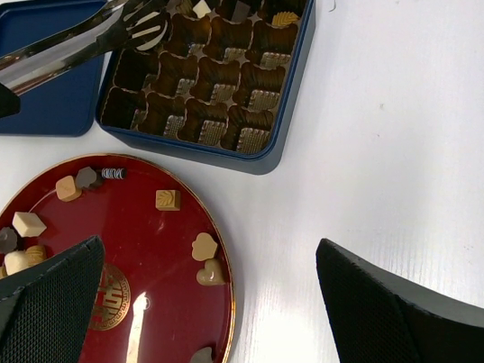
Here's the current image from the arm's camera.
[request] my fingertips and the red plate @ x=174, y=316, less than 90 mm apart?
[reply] Nope
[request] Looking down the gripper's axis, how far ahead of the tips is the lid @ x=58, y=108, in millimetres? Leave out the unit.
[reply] 287
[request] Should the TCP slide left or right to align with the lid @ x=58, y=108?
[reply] left
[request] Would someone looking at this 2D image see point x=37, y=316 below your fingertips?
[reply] Yep
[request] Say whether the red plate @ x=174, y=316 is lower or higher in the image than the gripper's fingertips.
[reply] Lower
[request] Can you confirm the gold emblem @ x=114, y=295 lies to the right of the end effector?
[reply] Nope
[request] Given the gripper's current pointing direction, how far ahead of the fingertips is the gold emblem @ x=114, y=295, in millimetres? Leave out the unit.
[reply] 80
